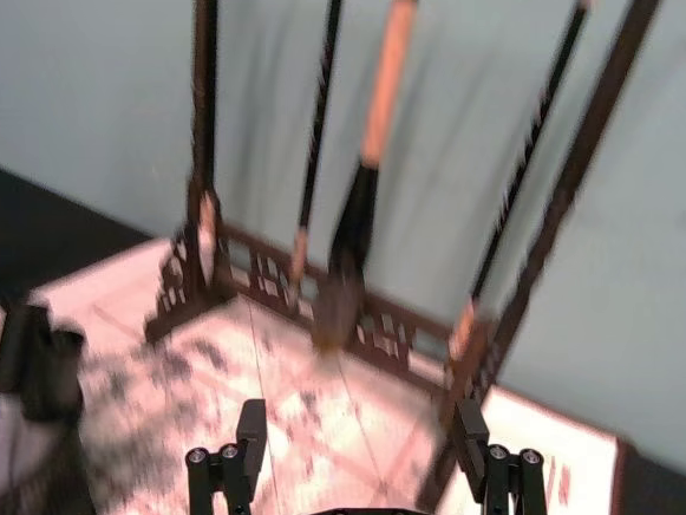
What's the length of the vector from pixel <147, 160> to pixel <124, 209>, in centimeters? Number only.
11.7
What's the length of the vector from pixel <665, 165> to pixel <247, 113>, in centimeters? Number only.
41.0
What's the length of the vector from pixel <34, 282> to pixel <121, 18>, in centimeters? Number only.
33.3
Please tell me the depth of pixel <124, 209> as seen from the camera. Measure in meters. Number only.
0.727
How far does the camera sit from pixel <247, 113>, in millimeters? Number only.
534
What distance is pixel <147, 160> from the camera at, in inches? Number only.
25.7
